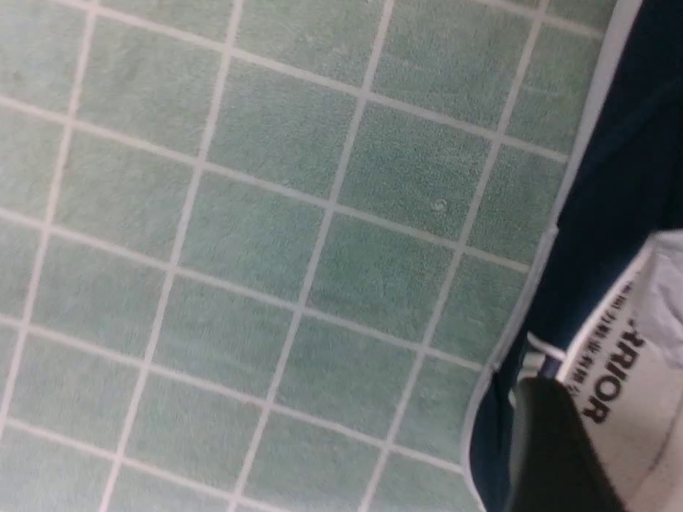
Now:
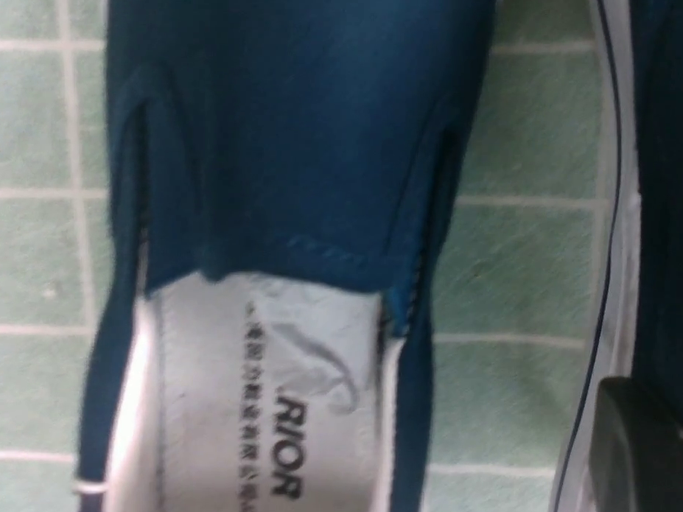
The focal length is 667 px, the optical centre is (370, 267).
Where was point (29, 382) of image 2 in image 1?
[392, 272]
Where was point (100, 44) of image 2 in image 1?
[565, 27]
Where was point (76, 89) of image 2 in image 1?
[532, 55]
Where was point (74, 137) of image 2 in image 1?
[514, 92]
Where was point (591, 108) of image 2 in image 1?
out of view
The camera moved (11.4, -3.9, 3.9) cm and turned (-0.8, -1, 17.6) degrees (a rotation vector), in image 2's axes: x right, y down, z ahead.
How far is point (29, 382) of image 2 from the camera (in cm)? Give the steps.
Same point in image 1: (392, 272)
Lens distortion: small
Corrected for the turn = (392, 272) rotated by (0.8, 1, -17.6) degrees = (403, 254)
Disparity in x = 403 - 29 = 374 px
Pixels from centre = 403 - 370 = 33 px
Depth = (focal length · move right - pixels from centre · move ahead) / disparity = (667 · 11.4 - 33 · 3.9) / 374 = (7603.8 - 128.7) / 374 = 7475.1 / 374 = 20.0 cm
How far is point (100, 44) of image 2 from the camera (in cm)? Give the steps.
Same point in image 1: (565, 27)
Lens distortion: small
Corrected for the turn = (565, 27) rotated by (0.8, 1, -17.6) degrees = (495, -35)
Disparity in x = 495 - 100 = 395 px
Pixels from centre = 495 - 370 = 125 px
Depth = (focal length · move right - pixels from centre · move ahead) / disparity = (667 · 11.4 - 125 · 3.9) / 395 = (7603.8 - 487.5) / 395 = 7116.3 / 395 = 18.0 cm
